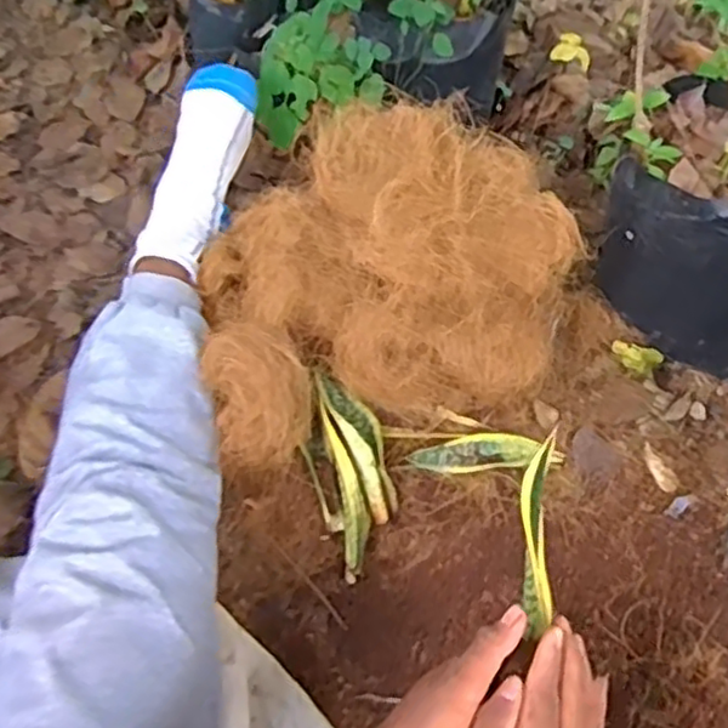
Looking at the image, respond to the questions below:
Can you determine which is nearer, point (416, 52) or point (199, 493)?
point (199, 493)

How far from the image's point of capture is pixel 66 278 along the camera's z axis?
0.93 metres

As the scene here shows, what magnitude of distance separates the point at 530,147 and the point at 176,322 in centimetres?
57.1

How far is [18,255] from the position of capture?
3.088 ft

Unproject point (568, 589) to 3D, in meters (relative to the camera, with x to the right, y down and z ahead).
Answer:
(0.189, 0.209, 0.713)

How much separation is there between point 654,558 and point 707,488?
0.10 metres

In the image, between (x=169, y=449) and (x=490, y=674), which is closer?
(x=490, y=674)

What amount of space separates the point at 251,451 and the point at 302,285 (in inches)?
6.71

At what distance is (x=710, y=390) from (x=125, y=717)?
0.66 metres

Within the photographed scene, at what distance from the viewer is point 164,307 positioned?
30.53 inches

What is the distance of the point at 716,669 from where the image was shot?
624 millimetres

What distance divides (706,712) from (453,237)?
0.45m

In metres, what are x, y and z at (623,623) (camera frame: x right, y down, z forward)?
(0.233, 0.233, 0.693)

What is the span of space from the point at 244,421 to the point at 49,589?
225 millimetres

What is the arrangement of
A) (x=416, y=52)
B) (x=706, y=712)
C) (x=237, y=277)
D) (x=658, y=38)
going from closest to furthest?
(x=706, y=712) → (x=237, y=277) → (x=416, y=52) → (x=658, y=38)

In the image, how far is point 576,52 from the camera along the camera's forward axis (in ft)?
3.54

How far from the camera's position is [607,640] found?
67.7 cm

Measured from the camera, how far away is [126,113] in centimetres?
109.1

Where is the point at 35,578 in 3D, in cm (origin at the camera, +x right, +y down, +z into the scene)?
(-25.1, 16.4, 58.9)

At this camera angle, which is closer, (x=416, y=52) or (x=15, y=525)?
(x=15, y=525)

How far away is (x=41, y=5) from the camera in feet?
4.09

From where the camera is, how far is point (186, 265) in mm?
834

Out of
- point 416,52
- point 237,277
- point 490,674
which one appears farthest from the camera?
point 416,52
